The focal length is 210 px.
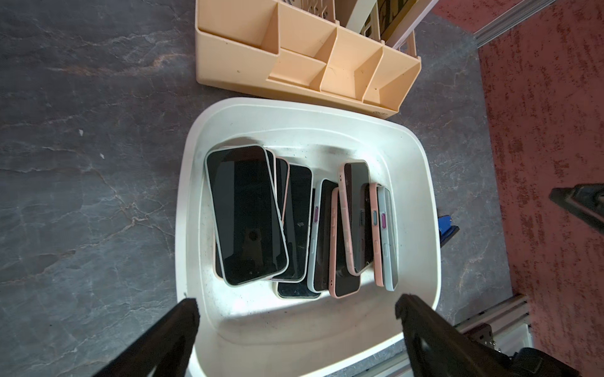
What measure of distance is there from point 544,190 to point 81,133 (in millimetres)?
935

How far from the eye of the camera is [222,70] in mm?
252

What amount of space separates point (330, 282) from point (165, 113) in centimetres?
29.8

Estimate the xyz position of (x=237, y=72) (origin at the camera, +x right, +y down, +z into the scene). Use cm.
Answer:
(-7.5, -12.9, 25.4)

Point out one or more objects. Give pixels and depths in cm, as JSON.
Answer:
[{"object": "white-cased phone", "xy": [244, 215], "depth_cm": 25.0}]

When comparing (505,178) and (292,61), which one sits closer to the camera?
(292,61)

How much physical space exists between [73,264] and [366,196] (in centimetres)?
36.2

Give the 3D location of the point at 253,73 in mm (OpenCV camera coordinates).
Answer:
(-57, -130, 259)

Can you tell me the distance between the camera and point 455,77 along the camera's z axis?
1.845 feet

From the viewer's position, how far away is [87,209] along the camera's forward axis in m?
0.22

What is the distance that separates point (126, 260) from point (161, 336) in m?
0.21

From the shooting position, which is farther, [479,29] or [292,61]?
[479,29]

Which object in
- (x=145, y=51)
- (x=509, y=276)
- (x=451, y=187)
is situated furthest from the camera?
(x=509, y=276)

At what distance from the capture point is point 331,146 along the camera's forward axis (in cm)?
35.1

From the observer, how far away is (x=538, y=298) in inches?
22.17

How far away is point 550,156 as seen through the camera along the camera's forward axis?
0.54 meters

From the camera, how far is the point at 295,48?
300 mm

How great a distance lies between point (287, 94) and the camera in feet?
1.01
